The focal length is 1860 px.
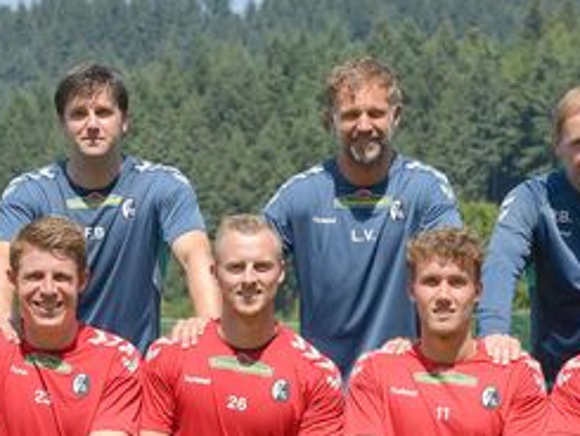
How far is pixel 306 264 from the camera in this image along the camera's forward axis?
7757 mm

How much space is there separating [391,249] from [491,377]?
1.05 meters

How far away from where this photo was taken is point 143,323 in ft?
25.2

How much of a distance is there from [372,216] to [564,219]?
763 millimetres

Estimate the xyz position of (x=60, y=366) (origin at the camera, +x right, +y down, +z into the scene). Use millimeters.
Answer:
(-836, 538, 6714)

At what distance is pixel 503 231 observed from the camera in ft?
25.2

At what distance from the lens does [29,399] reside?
667cm

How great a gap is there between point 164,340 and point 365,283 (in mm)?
1180

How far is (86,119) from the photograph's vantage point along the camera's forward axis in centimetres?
736

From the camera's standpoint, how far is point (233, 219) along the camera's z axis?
6604mm

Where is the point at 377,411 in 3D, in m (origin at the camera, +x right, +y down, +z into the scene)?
(0.31, 0.69, 6.71)

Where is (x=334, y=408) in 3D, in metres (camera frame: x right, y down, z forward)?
(0.16, 0.69, 6.74)

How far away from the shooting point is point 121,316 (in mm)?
7642

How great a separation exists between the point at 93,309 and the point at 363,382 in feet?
4.66

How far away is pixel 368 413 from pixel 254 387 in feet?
1.38

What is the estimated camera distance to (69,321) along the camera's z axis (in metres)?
6.68

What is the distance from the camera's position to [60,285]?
653cm

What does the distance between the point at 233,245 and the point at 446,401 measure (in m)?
0.95
